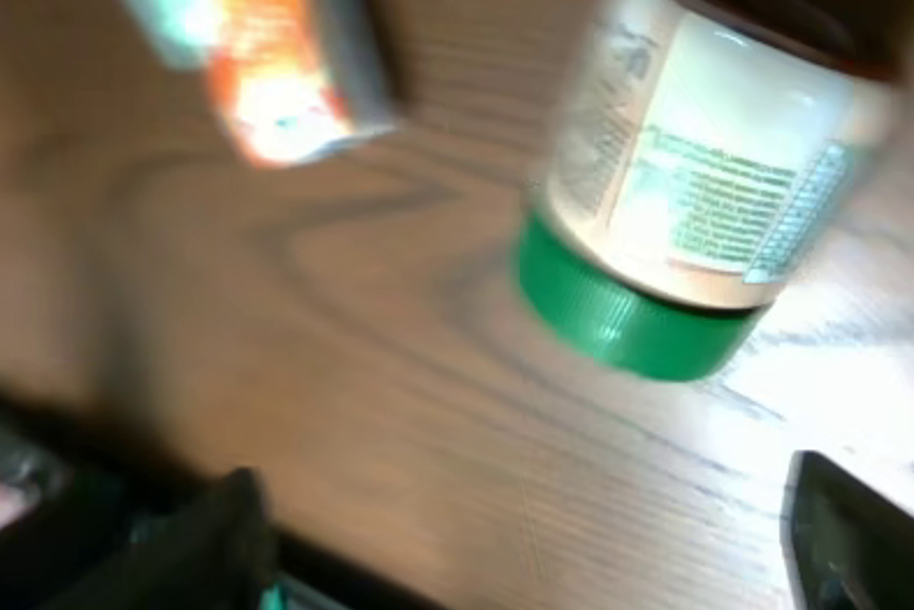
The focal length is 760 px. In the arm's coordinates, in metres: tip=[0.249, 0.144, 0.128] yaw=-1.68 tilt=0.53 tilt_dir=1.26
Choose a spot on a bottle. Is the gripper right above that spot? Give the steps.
Bottle: pixel (708, 163)
Where the gripper would land: (710, 301)
Error right in the image ≈ -0.001 m
Error up in the image ≈ 0.031 m
Image right, in the arm's axes = (cos(yaw), sin(yaw)) = (cos(-1.68), sin(-1.68)) = (-0.109, -0.994)
Image up, in the arm's axes = (-sin(yaw), cos(yaw)) = (0.994, -0.109)
Move = error right × image right + error up × image up = -0.001 × (-0.109, -0.994) + 0.031 × (0.994, -0.109) = (0.031, -0.002) m
Goal = tip + move = (0.249, 0.144) + (0.031, -0.002) = (0.280, 0.142) m
Length of the move = √(0.031² + (-0.002)²) = 0.031 m
Lined up (within 0.02 m)? 0.031 ≥ 0.02, so no
